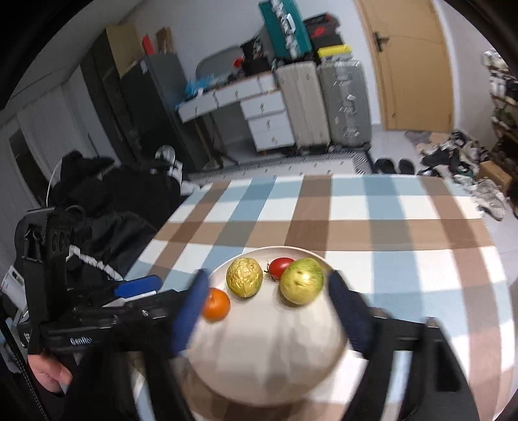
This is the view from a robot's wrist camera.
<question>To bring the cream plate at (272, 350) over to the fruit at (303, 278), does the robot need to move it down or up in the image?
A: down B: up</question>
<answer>B</answer>
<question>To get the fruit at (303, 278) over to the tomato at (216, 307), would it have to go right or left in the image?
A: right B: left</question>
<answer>B</answer>
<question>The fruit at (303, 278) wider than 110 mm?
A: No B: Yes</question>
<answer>A</answer>
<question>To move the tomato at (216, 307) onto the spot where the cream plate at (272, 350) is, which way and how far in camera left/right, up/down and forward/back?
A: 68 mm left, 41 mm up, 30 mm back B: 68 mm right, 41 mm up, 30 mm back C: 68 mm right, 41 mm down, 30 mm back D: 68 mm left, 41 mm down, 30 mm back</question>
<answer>C</answer>
